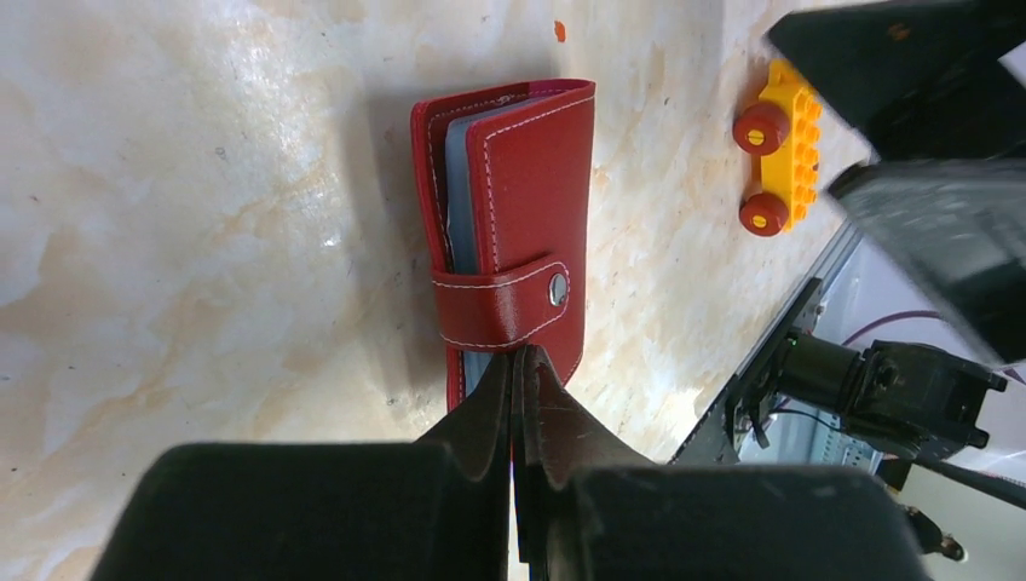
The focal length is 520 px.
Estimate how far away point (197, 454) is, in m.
0.034
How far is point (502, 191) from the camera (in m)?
0.129
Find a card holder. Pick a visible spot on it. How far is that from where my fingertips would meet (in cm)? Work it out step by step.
Where the fingertips would meet: pixel (521, 358), depth ~ 14.9 cm
Card holder: pixel (503, 136), depth ~ 12.6 cm
Forward = object depth - fingertip depth = 12.6 - 14.9 = -2.3 cm
Right of the fingertips ~ -0.4 cm
Down from the fingertips ~ -5.6 cm
Straight-line distance = sqrt(forward**2 + right**2 + down**2) = sqrt((-2.3)**2 + (-0.4)**2 + (-5.6)**2) = 6.1 cm
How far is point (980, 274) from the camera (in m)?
0.149
